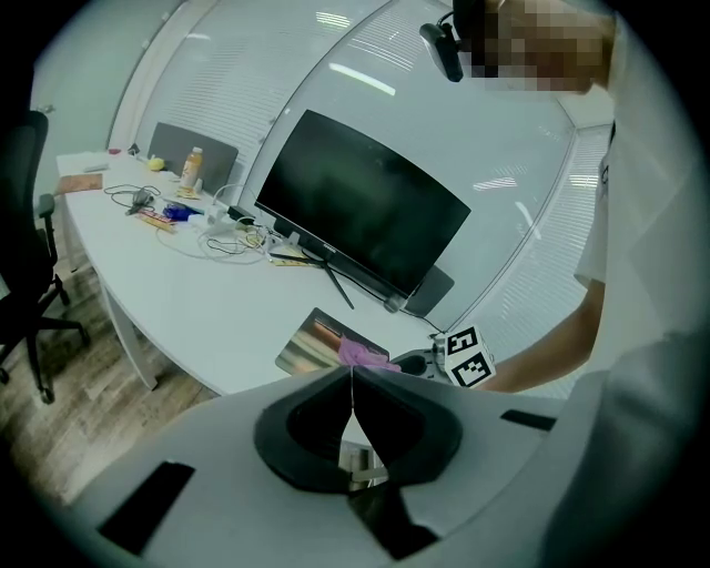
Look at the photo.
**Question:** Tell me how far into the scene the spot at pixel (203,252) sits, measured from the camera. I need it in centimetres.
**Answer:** 32.6 cm.

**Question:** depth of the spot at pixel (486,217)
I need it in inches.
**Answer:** 24.0 in.

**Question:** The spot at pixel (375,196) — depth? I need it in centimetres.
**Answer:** 45.6 cm.

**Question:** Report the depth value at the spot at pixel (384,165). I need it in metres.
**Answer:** 0.423 m.

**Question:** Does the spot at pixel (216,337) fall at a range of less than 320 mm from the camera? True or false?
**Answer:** True.

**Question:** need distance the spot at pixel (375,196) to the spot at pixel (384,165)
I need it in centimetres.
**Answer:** 9.7 cm.

